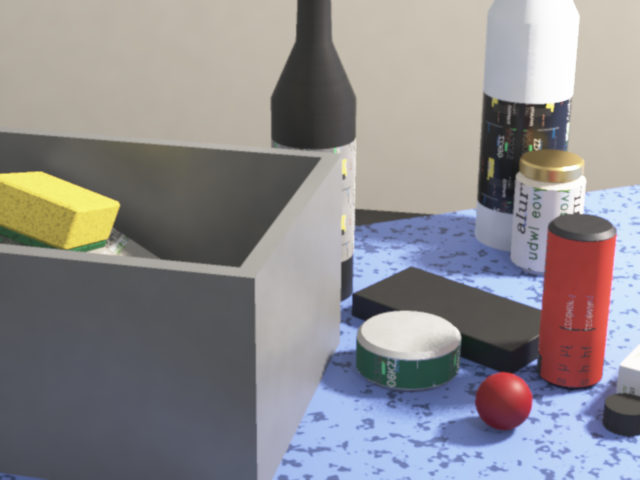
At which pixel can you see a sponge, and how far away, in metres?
[54,213], 0.910 metres

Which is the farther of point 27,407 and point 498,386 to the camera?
point 498,386

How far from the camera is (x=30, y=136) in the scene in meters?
1.083

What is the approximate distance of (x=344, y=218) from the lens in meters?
1.151

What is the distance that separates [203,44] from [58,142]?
8.432 ft

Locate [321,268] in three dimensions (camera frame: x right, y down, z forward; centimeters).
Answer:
(0.1, 2.2, 99.9)

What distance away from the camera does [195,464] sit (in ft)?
2.841

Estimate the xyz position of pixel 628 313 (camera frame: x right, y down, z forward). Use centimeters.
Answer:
(27.9, 6.6, 116.1)

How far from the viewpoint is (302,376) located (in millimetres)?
968

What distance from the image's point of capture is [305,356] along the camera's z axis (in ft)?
3.187

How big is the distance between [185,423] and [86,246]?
0.596 feet

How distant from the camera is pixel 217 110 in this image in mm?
3669

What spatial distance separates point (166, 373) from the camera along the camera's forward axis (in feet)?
2.772

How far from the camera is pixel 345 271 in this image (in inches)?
46.16

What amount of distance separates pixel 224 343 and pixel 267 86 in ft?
9.298

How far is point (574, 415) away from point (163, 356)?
1.109 feet

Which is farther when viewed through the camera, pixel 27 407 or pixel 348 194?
pixel 348 194

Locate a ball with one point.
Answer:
(503, 401)

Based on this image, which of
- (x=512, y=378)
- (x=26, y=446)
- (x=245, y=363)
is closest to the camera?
(x=245, y=363)
